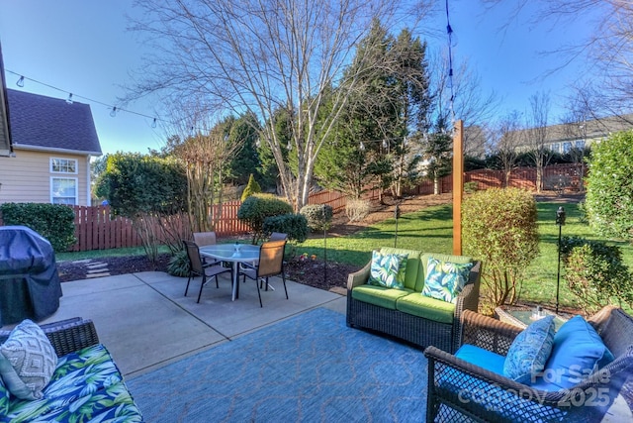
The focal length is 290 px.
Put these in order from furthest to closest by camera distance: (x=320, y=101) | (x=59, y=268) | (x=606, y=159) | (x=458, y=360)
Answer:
(x=320, y=101)
(x=59, y=268)
(x=606, y=159)
(x=458, y=360)

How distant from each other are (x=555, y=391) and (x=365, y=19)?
9433mm

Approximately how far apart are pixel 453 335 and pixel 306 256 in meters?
4.30

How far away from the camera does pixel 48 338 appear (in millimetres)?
1964

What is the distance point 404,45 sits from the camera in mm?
8859

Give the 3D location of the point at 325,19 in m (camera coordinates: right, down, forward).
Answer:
(0.27, -5.47, 8.30)

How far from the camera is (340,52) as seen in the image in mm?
8867

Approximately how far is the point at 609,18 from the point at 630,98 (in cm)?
364

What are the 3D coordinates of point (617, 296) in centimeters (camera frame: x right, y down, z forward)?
(298, 84, 288)

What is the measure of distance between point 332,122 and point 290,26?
9.93 ft

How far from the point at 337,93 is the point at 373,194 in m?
5.57

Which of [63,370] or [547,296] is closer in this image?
[63,370]

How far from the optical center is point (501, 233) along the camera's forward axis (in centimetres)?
328

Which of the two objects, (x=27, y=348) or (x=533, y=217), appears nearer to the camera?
(x=27, y=348)

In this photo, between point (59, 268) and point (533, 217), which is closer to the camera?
point (533, 217)

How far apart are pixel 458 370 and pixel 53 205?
7.40 metres

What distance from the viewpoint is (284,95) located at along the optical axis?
972 cm

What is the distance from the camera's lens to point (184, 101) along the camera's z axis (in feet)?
26.3

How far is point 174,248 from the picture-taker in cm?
653

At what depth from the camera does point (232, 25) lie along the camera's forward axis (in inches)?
326

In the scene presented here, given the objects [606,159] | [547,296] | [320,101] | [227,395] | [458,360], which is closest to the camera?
[458,360]

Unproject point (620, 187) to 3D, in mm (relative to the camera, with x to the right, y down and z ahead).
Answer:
(2672, -209, 2555)

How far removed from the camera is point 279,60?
8.75 m
